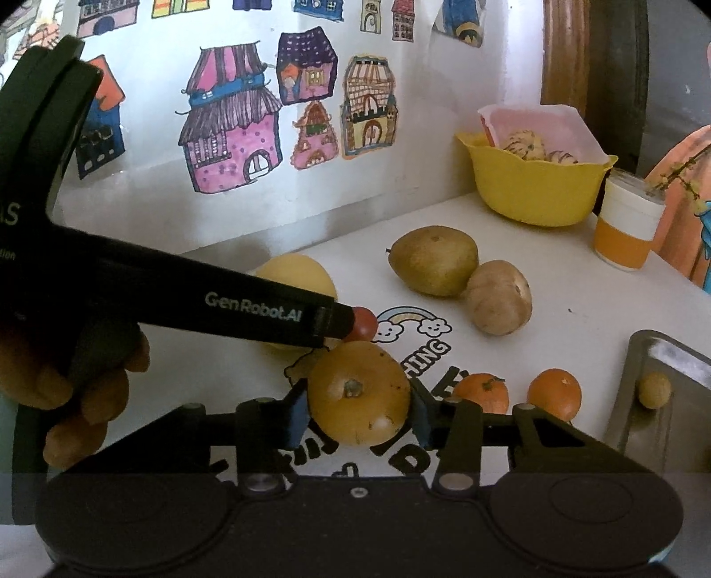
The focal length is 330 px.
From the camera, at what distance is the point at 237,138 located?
21.2 centimetres

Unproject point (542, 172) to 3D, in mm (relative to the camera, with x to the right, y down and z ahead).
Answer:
(197, -144, 297)

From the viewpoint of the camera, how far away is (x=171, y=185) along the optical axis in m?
0.198

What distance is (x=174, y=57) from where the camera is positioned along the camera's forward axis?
148 millimetres

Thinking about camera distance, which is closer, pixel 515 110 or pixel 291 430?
pixel 291 430

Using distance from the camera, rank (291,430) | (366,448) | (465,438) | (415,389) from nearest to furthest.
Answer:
1. (465,438)
2. (291,430)
3. (415,389)
4. (366,448)

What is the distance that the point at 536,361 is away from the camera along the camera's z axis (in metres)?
0.197

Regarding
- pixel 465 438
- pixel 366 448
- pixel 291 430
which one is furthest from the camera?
pixel 366 448

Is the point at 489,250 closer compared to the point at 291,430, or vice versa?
the point at 291,430

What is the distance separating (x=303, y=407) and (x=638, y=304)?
335 millimetres

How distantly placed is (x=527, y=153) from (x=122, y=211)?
0.381 meters

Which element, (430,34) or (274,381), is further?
(430,34)

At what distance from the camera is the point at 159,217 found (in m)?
0.202

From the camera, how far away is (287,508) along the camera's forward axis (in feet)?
0.159

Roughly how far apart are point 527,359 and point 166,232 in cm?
26.8

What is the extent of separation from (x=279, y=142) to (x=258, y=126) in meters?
0.023

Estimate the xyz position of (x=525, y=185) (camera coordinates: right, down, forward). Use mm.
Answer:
(187, -137, 324)

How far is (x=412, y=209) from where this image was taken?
0.403 meters

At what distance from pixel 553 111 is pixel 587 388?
1.219ft

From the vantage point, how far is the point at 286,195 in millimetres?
260

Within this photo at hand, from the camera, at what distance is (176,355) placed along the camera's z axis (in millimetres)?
197

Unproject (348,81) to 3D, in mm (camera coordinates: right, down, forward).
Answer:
(-9, -202, 248)

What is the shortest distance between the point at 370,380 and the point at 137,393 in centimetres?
15.2
